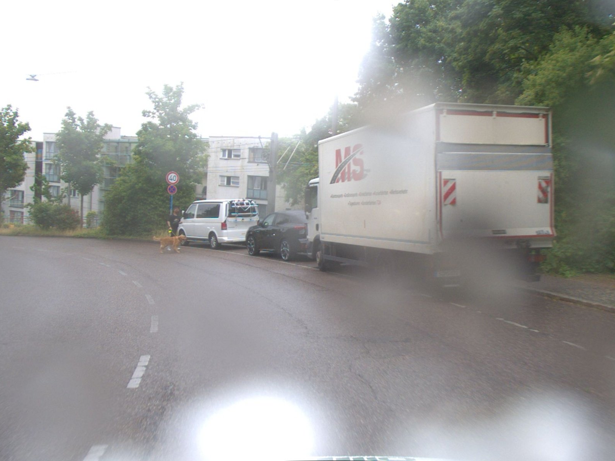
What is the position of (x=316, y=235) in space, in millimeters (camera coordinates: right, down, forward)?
(252, 126, 17436)

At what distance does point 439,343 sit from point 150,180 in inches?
1014

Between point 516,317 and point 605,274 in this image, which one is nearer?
point 516,317

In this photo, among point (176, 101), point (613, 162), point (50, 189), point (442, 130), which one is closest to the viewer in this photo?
point (442, 130)

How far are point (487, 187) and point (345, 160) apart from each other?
452cm

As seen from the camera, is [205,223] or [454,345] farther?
[205,223]

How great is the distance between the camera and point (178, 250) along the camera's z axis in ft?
81.7

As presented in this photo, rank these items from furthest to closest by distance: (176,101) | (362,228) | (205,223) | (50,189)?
(50,189) > (176,101) > (205,223) > (362,228)

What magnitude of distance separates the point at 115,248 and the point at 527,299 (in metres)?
21.2

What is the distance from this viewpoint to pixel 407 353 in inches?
282

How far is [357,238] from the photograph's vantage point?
14.2 metres

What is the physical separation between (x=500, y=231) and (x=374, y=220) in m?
3.05

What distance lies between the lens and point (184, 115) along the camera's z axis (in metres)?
31.2

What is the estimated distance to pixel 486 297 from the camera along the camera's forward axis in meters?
11.2

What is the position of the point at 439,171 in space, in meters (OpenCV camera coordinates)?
(2.30, -0.98, 10.73)

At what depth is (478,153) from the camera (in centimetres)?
1100

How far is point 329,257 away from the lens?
52.7 feet

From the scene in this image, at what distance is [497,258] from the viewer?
11.5m

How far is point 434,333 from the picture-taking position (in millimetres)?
8206

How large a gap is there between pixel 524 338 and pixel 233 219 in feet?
60.7

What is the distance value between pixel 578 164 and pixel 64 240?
27513 mm

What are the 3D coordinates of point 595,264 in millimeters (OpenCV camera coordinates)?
(6638, 756, 14043)

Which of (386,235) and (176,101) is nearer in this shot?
(386,235)
